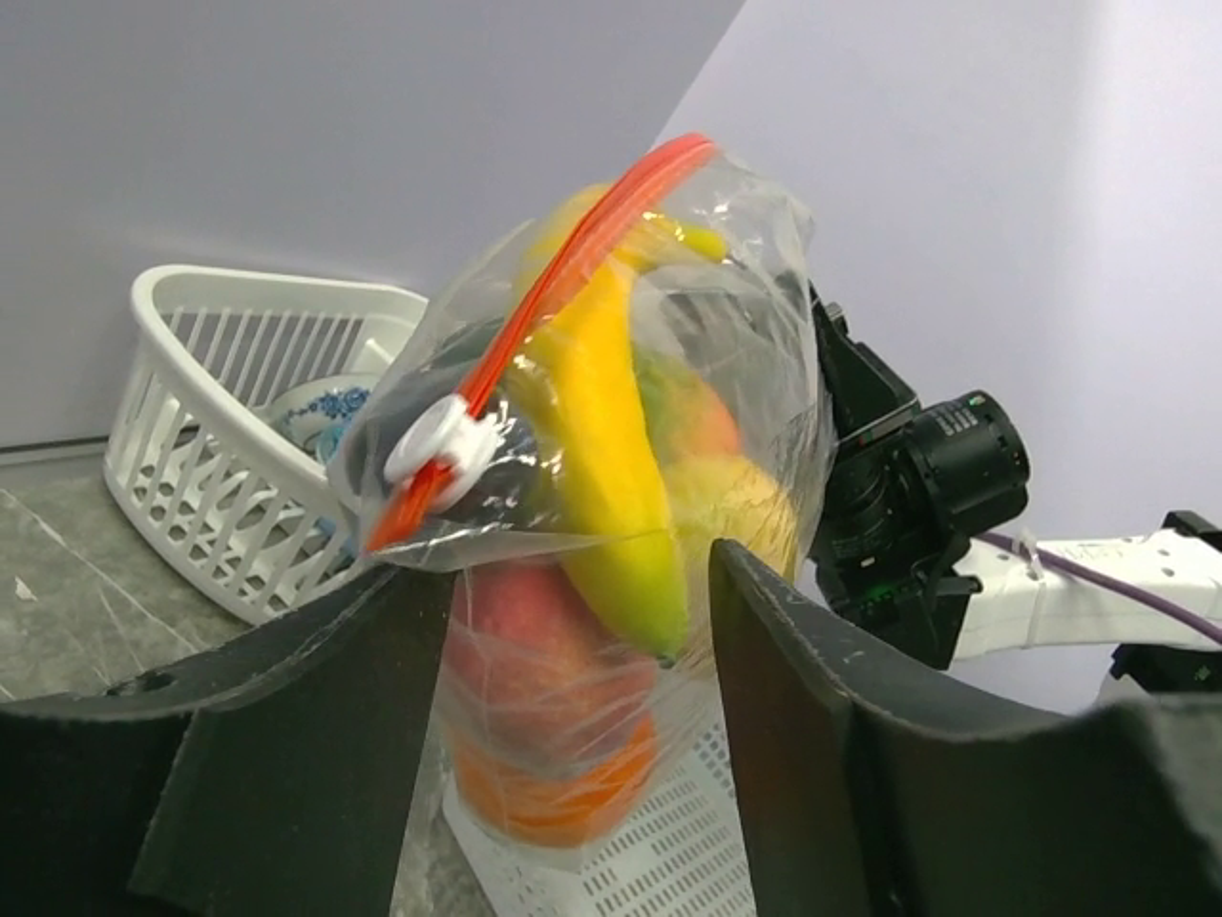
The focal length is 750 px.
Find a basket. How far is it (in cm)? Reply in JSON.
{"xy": [214, 354], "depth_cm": 61.3}
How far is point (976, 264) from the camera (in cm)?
80.5
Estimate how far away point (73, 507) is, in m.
0.53
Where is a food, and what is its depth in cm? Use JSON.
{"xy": [541, 686], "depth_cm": 15.6}
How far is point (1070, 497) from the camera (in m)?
0.80
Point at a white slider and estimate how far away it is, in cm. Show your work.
Position in the image: (443, 434)
Edges: (409, 428), (478, 476)
Span in the image = sqrt((478 - 409)^2 + (476 - 428)^2) = 84 px
Actual span ≈ 1.4 cm
Distance from the camera = focal length * actual span / span in the image = 750 * 1.4 / 84 = 12.5 cm
